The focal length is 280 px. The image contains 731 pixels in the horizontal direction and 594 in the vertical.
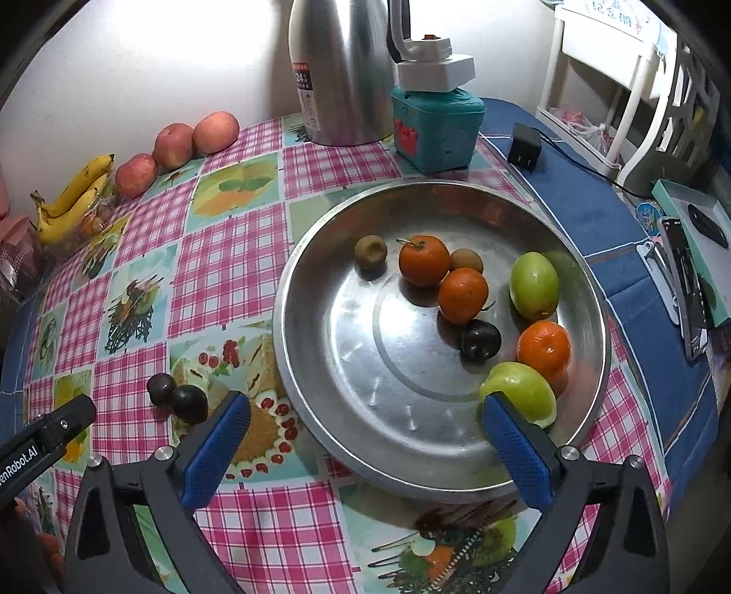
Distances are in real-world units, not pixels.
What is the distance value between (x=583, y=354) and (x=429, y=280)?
12.5 cm

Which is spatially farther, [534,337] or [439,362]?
[439,362]

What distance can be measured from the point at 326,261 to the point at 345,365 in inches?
2.93

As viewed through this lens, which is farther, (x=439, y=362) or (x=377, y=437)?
(x=439, y=362)

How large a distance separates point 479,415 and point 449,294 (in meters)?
0.08

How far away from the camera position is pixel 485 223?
0.21 metres

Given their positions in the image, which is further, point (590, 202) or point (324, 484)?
point (590, 202)

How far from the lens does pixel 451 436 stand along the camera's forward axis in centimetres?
15.3

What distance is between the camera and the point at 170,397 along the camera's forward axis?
0.494 ft

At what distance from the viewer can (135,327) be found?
202 mm

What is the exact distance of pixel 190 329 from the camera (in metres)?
0.20

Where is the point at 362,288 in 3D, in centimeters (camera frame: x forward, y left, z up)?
(20.3, 0.1, 1.9)

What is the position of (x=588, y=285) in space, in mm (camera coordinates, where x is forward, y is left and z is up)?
(158, -166, 21)

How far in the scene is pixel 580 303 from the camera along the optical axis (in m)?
0.16

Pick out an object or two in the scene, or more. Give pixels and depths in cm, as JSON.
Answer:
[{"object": "tablecloth", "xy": [229, 274], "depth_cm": 21.8}, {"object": "dark plum", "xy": [481, 341], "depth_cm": 15.9}, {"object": "steel pan", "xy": [293, 375], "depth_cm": 14.6}]

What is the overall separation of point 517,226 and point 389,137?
0.21 metres

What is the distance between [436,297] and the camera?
0.20 m

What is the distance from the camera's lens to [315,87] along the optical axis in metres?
0.23
